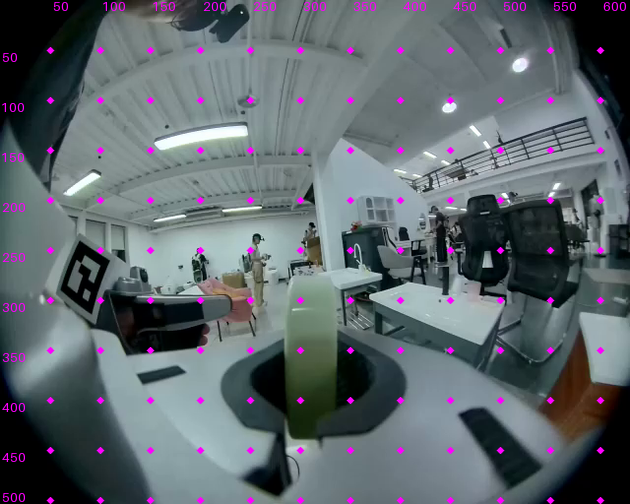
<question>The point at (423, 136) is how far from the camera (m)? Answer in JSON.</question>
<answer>{"estimate_m": 4.57}</answer>
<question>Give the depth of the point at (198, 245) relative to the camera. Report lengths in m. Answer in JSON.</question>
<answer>{"estimate_m": 4.37}</answer>
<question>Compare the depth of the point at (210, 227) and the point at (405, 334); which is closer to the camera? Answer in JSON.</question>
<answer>{"estimate": "point at (405, 334)"}</answer>
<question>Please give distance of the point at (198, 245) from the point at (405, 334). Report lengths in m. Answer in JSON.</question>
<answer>{"estimate_m": 6.03}</answer>
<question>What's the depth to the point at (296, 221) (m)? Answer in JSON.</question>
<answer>{"estimate_m": 5.49}</answer>
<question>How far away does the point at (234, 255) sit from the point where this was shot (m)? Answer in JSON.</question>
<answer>{"estimate_m": 4.81}</answer>
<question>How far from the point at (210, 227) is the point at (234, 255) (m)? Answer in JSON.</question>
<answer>{"estimate_m": 1.33}</answer>
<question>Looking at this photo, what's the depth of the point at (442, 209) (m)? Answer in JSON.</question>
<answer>{"estimate_m": 5.07}</answer>
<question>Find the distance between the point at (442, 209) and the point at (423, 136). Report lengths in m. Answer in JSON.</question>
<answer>{"estimate_m": 3.24}</answer>
